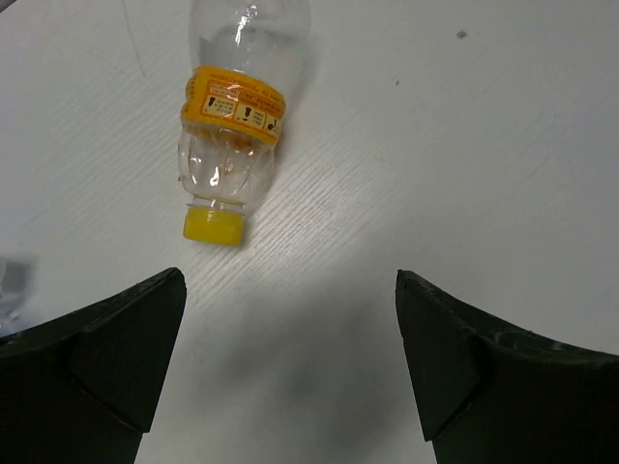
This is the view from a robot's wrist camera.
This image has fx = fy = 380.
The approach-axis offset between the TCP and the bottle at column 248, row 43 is 116 mm.
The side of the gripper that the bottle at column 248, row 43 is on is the left.
